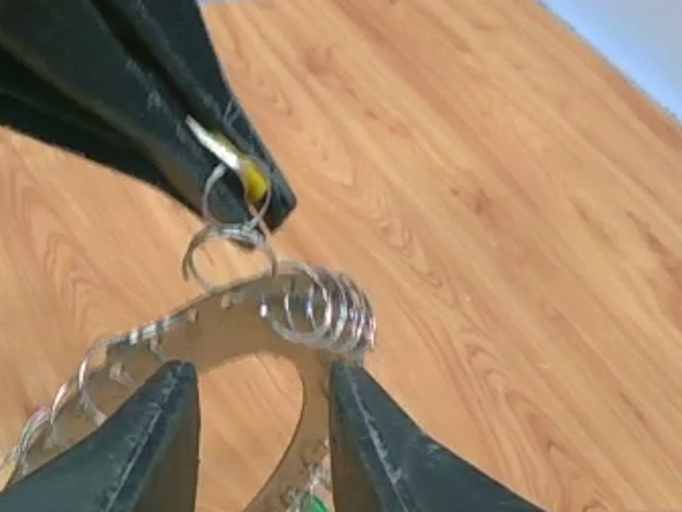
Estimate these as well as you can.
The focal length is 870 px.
[request] I'm trying to tell which is farther from the camera, the surface at [652, 47] or the surface at [74, 454]. Tell me briefly.
[reply] The surface at [652, 47] is the farther one.
[request] Which of the surface at [210, 5] and the surface at [193, 171] is at the front, depth-wise? Tell me briefly.
[reply] The surface at [193, 171] is nearer the lens.
[request] How far from the surface at [210, 5] is the surface at [652, 47]? Tell me briefly.
[reply] They're about 0.399 metres apart.
[request] Need to know the nearer one: the surface at [264, 445] or the surface at [358, 157]. Tell me briefly.
[reply] The surface at [264, 445] is closer to the camera.
